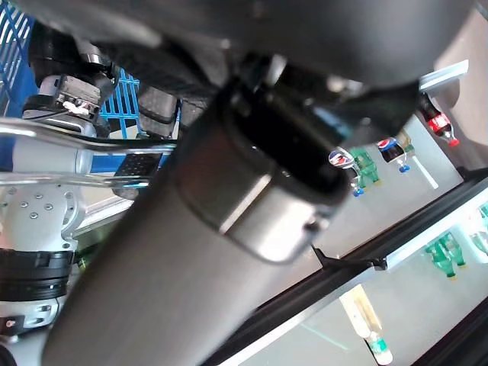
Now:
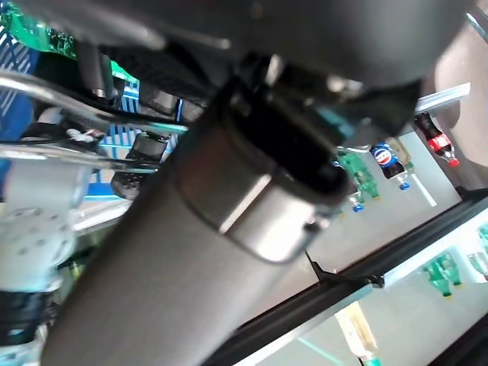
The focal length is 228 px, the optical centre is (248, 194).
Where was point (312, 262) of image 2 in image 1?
[315, 249]
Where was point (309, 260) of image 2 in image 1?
[312, 248]
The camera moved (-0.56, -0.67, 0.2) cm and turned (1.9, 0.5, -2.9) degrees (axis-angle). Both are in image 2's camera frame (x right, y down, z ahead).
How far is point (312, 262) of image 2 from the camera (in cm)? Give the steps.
Same point in image 1: (315, 249)
Lens distortion: small
Corrected for the turn = (315, 249) rotated by (-1.9, -0.5, 2.9) degrees = (310, 260)
Shift in x = 310 - 312 = -2 px, too small to triangulate
Estimated depth ≈ 77.5 cm
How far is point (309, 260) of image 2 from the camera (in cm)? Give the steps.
Same point in image 1: (312, 248)
Lens distortion: small
Corrected for the turn = (312, 248) rotated by (-1.9, -0.5, 2.9) degrees = (307, 259)
Shift in x = 307 - 309 = -2 px, too small to triangulate
Estimated depth ≈ 78.0 cm
